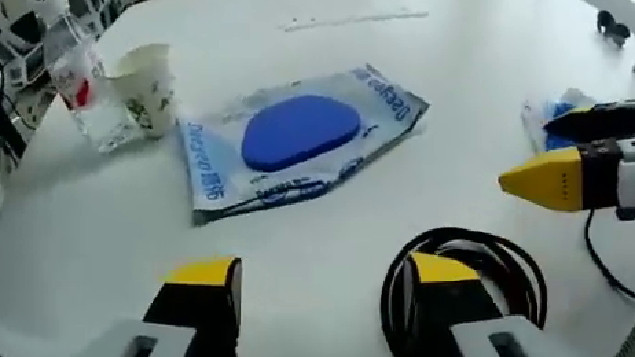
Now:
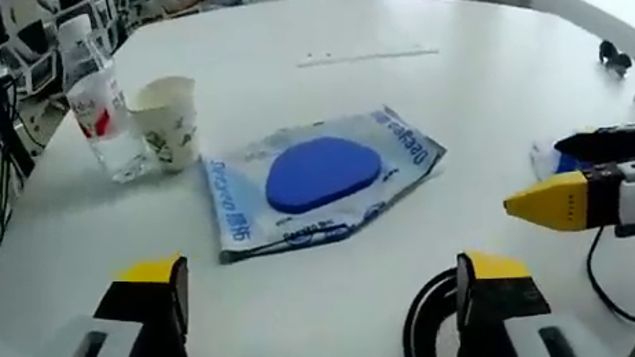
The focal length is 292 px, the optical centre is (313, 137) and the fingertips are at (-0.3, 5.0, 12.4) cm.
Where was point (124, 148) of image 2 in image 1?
[105, 117]
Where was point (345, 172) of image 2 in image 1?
[323, 129]
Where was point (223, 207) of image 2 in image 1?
[198, 167]
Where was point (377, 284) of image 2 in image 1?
[353, 244]
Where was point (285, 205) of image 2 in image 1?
[260, 163]
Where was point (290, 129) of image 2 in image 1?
[269, 90]
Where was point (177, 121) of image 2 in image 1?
[153, 85]
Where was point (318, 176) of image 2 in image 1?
[294, 134]
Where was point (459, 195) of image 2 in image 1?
[444, 152]
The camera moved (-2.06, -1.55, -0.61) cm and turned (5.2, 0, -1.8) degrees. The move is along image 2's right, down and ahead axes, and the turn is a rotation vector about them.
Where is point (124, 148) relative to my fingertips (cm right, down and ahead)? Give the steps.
In image 1: (105, 117)
Lens distortion: too large to triangulate
Depth by eye ≈ 24.9 cm
Right of the camera ≈ -19.0 cm
Down from the camera ≈ 1.2 cm
Offset = (right, down, depth) − fingertips = (-19.0, 1.2, 24.9) − (-0.3, 5.0, 12.4) = (-18.7, -3.8, 12.5) cm
If I closed now, would that point be between the fingertips? no
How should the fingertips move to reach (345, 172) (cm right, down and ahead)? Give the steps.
In image 1: (323, 129)
Lens distortion: small
Corrected for the turn = (323, 129) rotated by (-5.2, 0, 1.8) degrees = (323, 156)
Parallax in x = 323 − 345 = -22 px
Pixels from centre = 323 − 313 = 10 px
Depth = (focal length × move right − pixels from centre × move ahead) ÷ parallax = (292 × (-2.06) − 10 × (-0.61)) ÷ (-22) = (-601.52 − (-6.1)) ÷ (-22) = -595.42 ÷ (-22) = 27.1 cm
Right of the camera = (x − centre x) × depth ÷ focal length = (345 − 313) × 27.1 ÷ 292 = 3.0 cm
Down from the camera = (y − centre y) × depth ÷ focal length = (172 − 137) × 27.1 ÷ 292 = 3.2 cm
Offset = (right, down, depth) − fingertips = (3.0, 3.2, 27.1) − (-0.3, 5.0, 12.4) = (3.3, -1.8, 14.7) cm
If I closed now, would that point be between the fingertips? no
